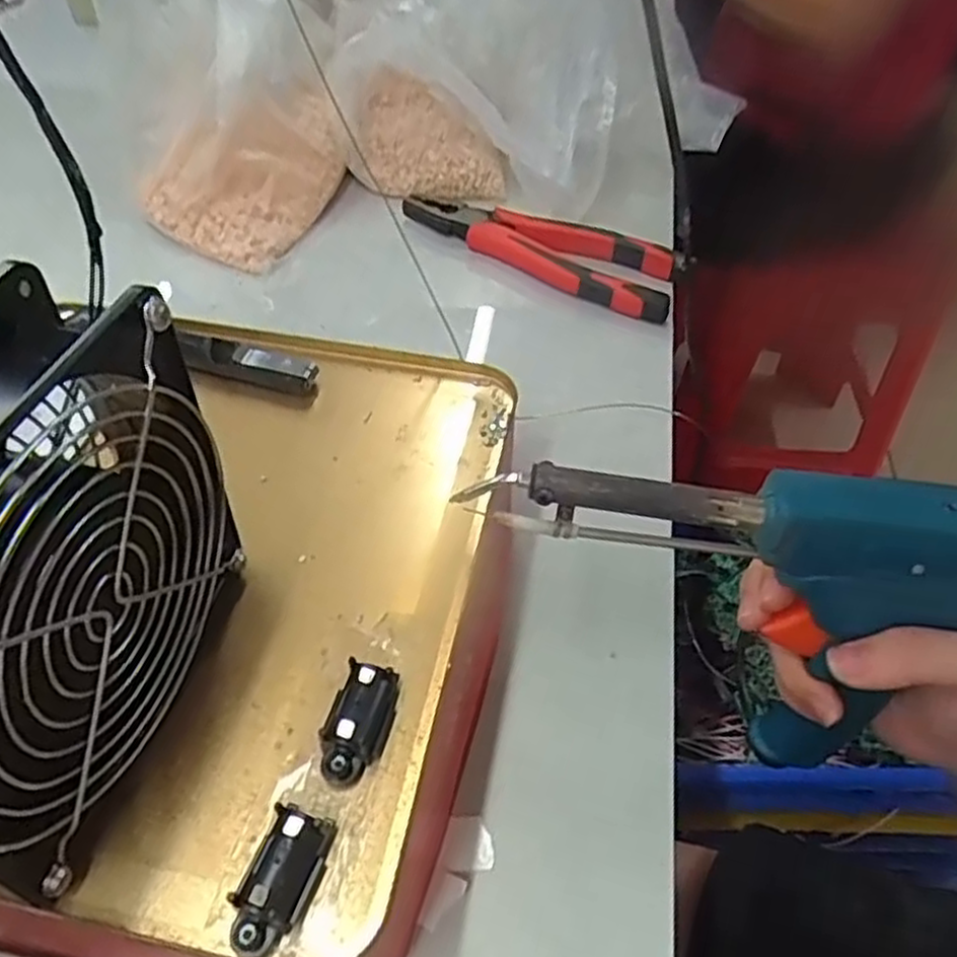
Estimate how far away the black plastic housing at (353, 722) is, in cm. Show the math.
Opposite edges: (379, 665), (335, 787)
True span across the line of sight ≈ 3.9 cm
Span in the image = √((379 − 335)² + (787 − 665)²) = 130 px
Focal length ≈ 770 px
Distance = focal length × true span ÷ span in the image = 770 × 3.9 ÷ 130 = 23.1 cm
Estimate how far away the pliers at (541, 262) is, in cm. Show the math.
Opposite edges: (402, 201), (671, 281)
True span across the line of sight ≈ 18.6 cm
Span in the image = √((671 − 402)² + (281 − 201)²) = 281 px
Distance = focal length × true span ÷ span in the image = 770 × 18.6 ÷ 281 = 51.0 cm
